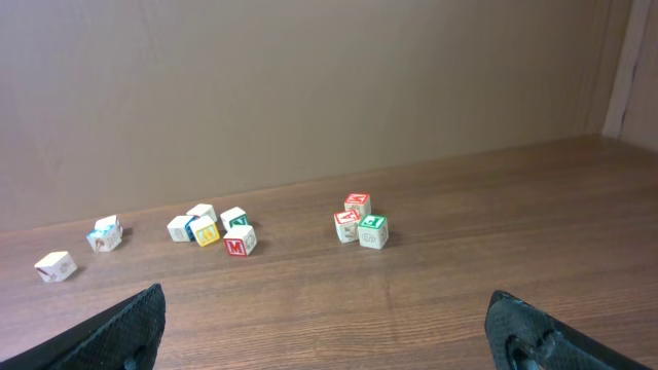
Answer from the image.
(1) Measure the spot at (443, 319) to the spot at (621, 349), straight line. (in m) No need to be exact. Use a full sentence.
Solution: A string stretched from the spot at (443, 319) to the spot at (621, 349) would measure 0.13 metres.
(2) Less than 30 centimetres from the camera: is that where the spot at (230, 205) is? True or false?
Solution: False.
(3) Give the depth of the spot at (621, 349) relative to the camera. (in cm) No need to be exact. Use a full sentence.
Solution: The distance from the camera to the spot at (621, 349) is 26 centimetres.
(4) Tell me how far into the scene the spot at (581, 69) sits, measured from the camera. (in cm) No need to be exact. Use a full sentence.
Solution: The spot at (581, 69) sits 59 centimetres from the camera.
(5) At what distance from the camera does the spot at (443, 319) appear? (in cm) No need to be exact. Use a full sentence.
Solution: The range from the camera to the spot at (443, 319) is 31 centimetres.
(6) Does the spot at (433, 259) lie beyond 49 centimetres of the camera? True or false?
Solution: False.
